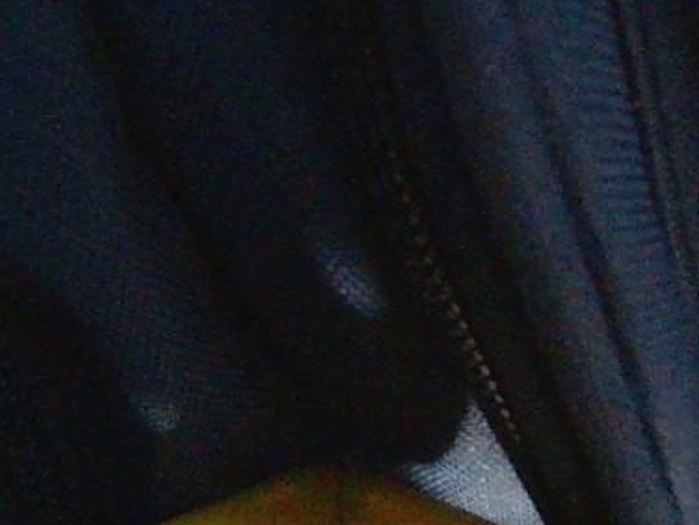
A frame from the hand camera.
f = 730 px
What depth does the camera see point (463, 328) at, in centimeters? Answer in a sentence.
Point (463, 328) has a depth from the camera of 8.4cm.
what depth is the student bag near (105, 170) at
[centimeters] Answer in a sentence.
Seen from the camera, the student bag near (105, 170) lies at a depth of 7.4cm.
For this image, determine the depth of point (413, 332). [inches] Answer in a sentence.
Point (413, 332) sits 3.3in from the camera.
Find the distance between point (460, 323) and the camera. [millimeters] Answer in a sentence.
Relative to the camera, point (460, 323) sits at a depth of 84mm.
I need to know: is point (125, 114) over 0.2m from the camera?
No.
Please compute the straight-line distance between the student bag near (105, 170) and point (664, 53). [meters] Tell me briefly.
Straight-line distance, the student bag near (105, 170) to point (664, 53): 0.064m.
